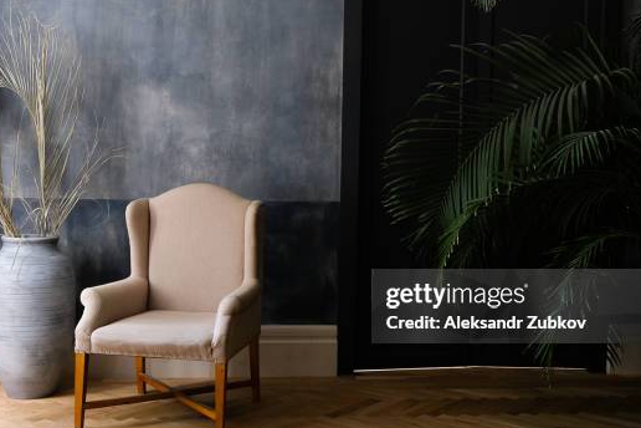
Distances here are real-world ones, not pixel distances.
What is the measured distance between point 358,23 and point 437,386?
180 centimetres

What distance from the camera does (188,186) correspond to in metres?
3.41

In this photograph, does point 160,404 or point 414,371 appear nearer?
point 160,404

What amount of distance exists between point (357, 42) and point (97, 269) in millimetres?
1681

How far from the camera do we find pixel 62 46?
359 cm

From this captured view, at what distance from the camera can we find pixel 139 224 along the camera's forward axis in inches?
132

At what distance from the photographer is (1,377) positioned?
332cm

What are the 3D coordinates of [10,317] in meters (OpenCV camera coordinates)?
(-1.32, 0.44, 3.24)

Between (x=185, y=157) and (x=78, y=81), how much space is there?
0.62 metres

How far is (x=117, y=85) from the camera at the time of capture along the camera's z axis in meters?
3.65

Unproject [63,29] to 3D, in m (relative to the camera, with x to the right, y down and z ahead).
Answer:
(-1.21, -0.87, 3.60)

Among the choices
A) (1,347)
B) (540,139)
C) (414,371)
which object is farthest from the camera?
(414,371)

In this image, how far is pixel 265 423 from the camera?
3.06 meters

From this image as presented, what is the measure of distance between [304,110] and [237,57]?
411mm

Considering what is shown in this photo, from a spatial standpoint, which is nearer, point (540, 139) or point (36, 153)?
point (540, 139)

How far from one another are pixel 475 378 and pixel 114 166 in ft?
6.69

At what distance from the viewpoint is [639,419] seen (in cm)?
318

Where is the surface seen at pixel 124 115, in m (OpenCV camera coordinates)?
(-0.94, -0.48, 3.66)

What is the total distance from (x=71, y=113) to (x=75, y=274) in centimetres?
77

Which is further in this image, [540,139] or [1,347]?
[1,347]

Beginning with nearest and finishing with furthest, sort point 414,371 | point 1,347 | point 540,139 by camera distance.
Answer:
point 540,139, point 1,347, point 414,371

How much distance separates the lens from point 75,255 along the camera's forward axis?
12.1 feet

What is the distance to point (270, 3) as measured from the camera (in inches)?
146
